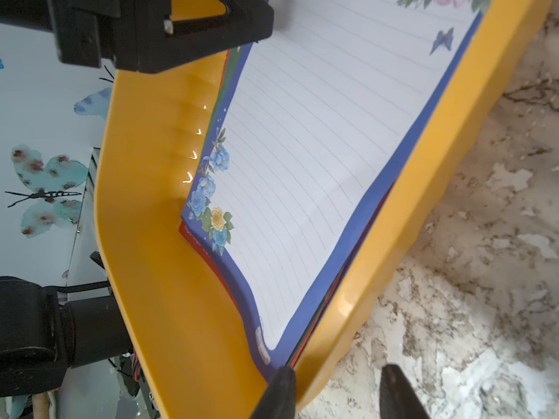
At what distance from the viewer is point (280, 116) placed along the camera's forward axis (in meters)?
0.193

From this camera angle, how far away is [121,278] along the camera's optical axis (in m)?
0.229

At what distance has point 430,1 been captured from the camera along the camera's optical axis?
0.124 m

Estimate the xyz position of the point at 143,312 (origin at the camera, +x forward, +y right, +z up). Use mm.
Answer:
(206, -85, -63)

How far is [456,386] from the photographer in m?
0.121

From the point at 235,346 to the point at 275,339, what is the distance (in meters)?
0.028

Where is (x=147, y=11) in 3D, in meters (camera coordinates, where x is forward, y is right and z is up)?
(0.138, -0.054, 0.078)

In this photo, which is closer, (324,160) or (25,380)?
(324,160)

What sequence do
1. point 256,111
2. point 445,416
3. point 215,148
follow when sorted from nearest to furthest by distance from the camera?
point 445,416 < point 256,111 < point 215,148

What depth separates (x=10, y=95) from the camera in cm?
47.0

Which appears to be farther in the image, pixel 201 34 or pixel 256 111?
pixel 256 111

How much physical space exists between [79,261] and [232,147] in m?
0.478

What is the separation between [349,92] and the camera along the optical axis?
0.498 feet

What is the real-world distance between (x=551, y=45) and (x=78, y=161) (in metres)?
0.625

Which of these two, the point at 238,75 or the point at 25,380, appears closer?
the point at 238,75

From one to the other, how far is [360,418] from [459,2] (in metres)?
0.203

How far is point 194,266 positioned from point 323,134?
5.94 inches

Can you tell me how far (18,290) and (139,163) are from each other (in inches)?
6.51

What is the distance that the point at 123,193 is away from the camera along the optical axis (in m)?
0.264

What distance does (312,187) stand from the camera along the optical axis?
167 mm

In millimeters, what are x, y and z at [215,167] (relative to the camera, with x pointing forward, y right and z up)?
(252, -50, 32)

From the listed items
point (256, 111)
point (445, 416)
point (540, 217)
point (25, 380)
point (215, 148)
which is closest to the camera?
point (540, 217)

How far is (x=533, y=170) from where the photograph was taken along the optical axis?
0.104 meters
